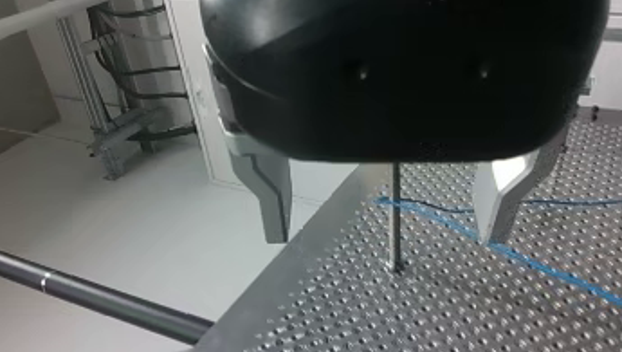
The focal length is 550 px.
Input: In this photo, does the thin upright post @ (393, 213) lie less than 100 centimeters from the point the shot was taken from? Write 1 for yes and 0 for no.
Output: 1
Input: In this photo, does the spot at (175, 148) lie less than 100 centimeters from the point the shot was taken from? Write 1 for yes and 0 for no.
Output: 0
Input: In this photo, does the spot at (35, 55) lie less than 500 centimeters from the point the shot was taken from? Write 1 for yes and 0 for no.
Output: 1
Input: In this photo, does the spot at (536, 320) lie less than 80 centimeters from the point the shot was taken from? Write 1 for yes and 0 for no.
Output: 1
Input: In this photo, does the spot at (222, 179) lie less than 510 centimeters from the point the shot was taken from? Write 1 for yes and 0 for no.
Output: 1
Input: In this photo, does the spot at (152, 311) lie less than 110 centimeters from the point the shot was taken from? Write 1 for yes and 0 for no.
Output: 1
